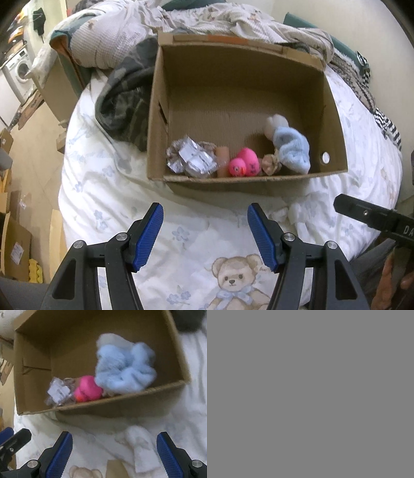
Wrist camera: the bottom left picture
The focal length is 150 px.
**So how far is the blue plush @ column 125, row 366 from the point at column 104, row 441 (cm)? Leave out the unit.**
12.4

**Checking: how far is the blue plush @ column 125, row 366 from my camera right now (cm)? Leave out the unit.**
19.2

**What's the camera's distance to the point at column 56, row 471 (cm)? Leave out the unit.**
8.0

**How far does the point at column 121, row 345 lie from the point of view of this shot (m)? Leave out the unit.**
0.210

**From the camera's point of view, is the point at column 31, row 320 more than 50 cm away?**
no

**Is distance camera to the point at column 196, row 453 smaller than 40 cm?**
yes

